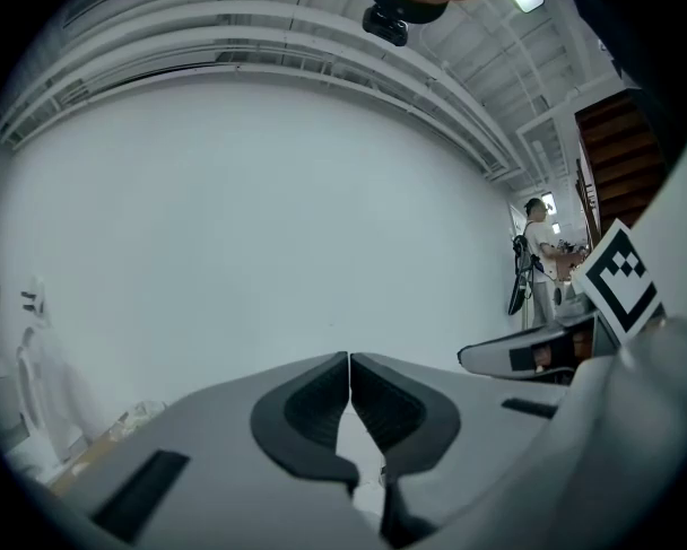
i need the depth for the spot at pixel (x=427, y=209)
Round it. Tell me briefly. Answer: 102 cm, roughly.
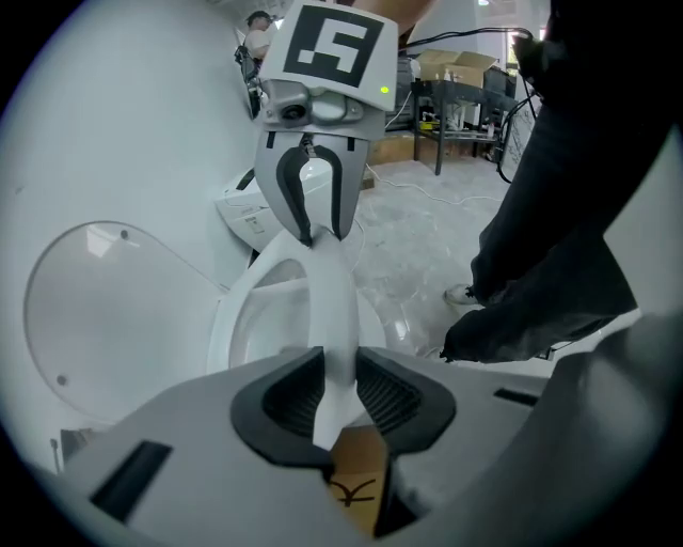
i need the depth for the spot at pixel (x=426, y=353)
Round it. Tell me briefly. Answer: 60 cm, roughly.
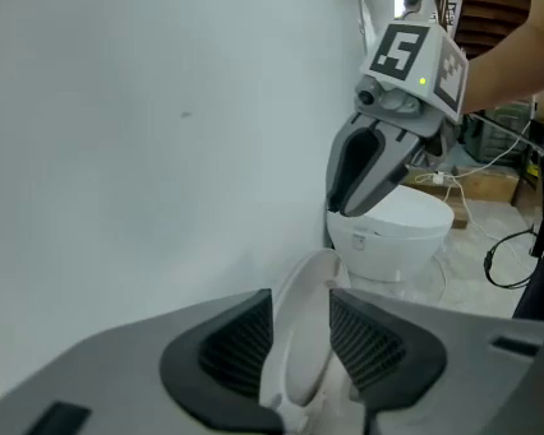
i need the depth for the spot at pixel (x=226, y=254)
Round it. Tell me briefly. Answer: 46 cm, roughly.
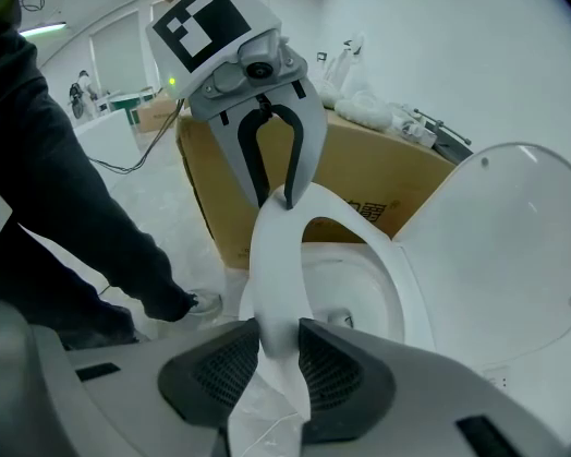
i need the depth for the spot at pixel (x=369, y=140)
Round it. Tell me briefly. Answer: 31 cm, roughly.
